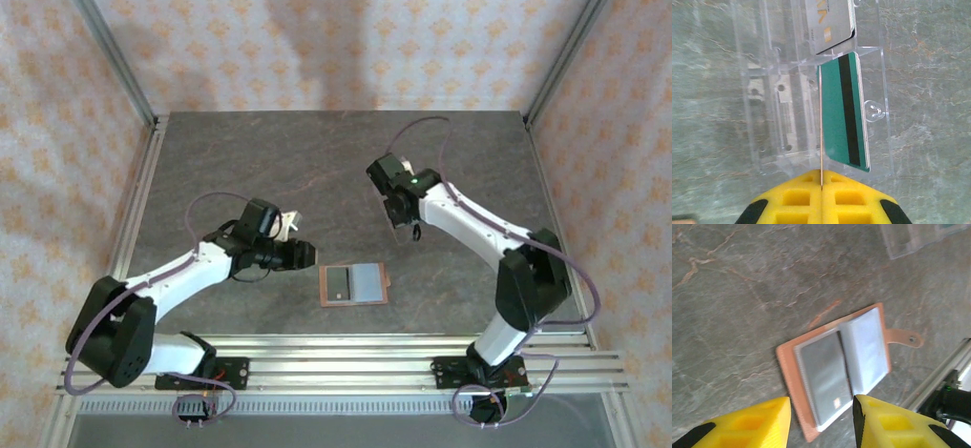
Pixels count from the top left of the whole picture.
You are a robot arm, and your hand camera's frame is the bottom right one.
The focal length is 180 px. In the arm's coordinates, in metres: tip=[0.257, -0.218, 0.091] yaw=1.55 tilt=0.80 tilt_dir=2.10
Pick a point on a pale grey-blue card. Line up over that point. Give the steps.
Pale grey-blue card: pixel (866, 350)
Where the gripper would land: (760, 374)
Offset right in the image ≈ 0.123 m
Offset up in the image ≈ 0.010 m
Image right, in the arm's axes = (cos(yaw), sin(yaw)) = (cos(1.55), sin(1.55)) = (0.021, 1.000)
Image up, in the arm's axes = (-sin(yaw), cos(yaw)) = (-1.000, 0.021)
Move = offset right × image right + offset up × image up = 0.123 × (0.021, 1.000) + 0.010 × (-1.000, 0.021) = (-0.007, 0.123) m
Goal = tip + move = (0.257, -0.218) + (-0.007, 0.123) = (0.250, -0.095) m
Length of the move = √((-0.007)² + 0.123²) = 0.123 m
Already lined up (within 0.02 m)? 0.123 ≥ 0.02, so no
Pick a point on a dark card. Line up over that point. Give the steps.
Dark card: pixel (824, 378)
Where the gripper would land: (760, 374)
Offset right in the image ≈ 0.059 m
Offset up in the image ≈ -0.013 m
Image right, in the arm's axes = (cos(yaw), sin(yaw)) = (cos(1.55), sin(1.55)) = (0.021, 1.000)
Image up, in the arm's axes = (-sin(yaw), cos(yaw)) = (-1.000, 0.021)
Move = offset right × image right + offset up × image up = 0.059 × (0.021, 1.000) + (-0.013) × (-1.000, 0.021) = (0.014, 0.059) m
Goal = tip + move = (0.257, -0.218) + (0.014, 0.059) = (0.271, -0.159) m
Length of the move = √(0.014² + 0.059²) = 0.061 m
Already lined up (within 0.02 m)? 0.061 ≥ 0.02, so no
